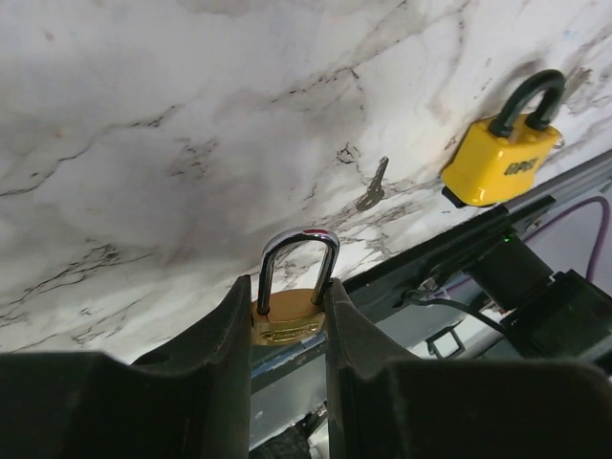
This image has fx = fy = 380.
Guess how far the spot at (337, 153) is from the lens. I'd estimate 138 mm.
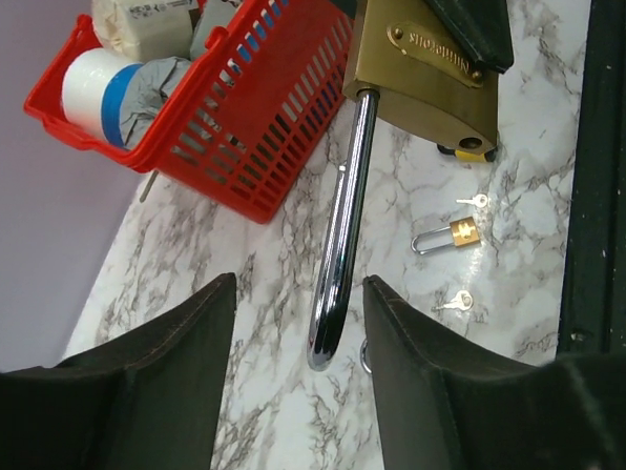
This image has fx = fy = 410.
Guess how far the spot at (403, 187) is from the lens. I'd estimate 511 mm.
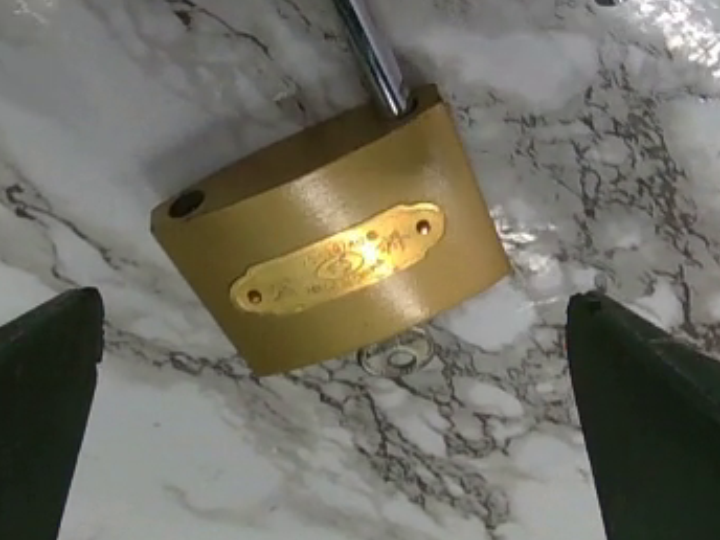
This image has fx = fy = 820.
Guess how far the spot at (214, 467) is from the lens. I'd estimate 241 mm.
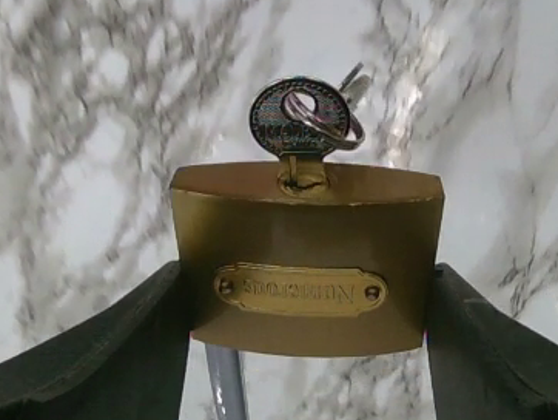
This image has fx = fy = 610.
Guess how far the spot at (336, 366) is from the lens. I'd estimate 363 mm.
